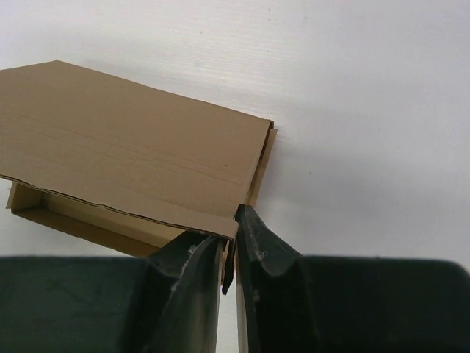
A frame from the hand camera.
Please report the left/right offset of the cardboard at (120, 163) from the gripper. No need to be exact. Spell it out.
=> left by five centimetres
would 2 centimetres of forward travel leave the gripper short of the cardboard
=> nope
